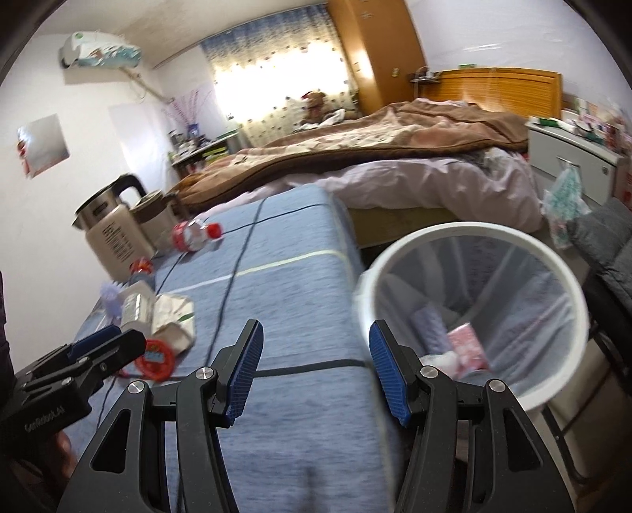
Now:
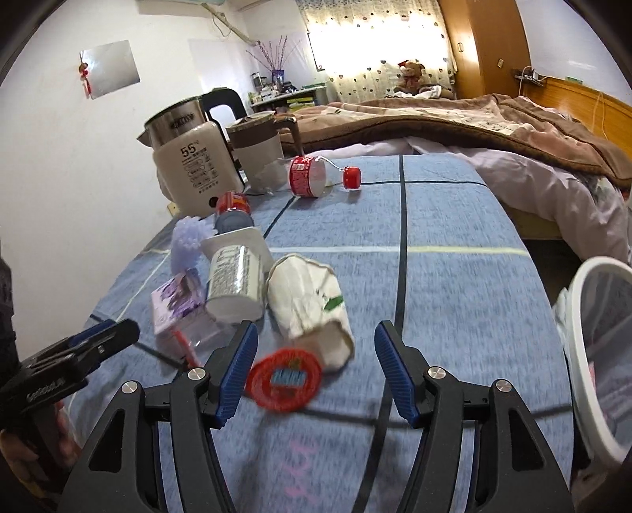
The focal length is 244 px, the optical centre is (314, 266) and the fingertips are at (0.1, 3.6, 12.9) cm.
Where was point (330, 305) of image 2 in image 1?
[182, 318]
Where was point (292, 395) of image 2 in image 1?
[159, 368]
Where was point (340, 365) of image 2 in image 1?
[182, 349]
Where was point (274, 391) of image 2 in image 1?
[149, 365]
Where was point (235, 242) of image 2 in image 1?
[134, 292]
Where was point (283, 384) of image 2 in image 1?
[152, 360]
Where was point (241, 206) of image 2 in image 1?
[145, 268]
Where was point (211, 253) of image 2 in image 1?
[123, 301]
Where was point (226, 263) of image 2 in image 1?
[129, 305]
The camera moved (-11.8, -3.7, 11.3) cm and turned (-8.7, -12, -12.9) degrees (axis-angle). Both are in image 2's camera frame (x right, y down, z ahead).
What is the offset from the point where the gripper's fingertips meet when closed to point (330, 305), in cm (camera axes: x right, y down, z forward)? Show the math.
In image 1: (182, 318)
Lens distortion: too large to triangulate
Estimated depth ~ 17.5 cm
Right of the camera = (x - centre x) * depth / focal length = (330 - 314) * 17.5 / 244 = 1.1 cm
Down from the camera = (y - centre y) * depth / focal length = (305 - 266) * 17.5 / 244 = 2.8 cm
From the fingertips = (right, down, depth) - fingertips = (1.1, 2.8, 17.5) - (0.1, 3.6, 12.9) = (1.0, -0.8, 4.6) cm
Is that point where the fingertips would close? no
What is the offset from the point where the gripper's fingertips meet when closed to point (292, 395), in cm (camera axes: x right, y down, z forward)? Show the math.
In image 1: (159, 368)
Lens distortion: too large to triangulate
Estimated depth ~ 13.1 cm
Right of the camera ~ -1.3 cm
Down from the camera ~ 7.7 cm
From the fingertips = (right, down, depth) - fingertips = (-1.3, 7.7, 13.1) - (0.1, 3.6, 12.9) = (-1.4, 4.1, 0.2) cm
Is that point where the fingertips would close? no
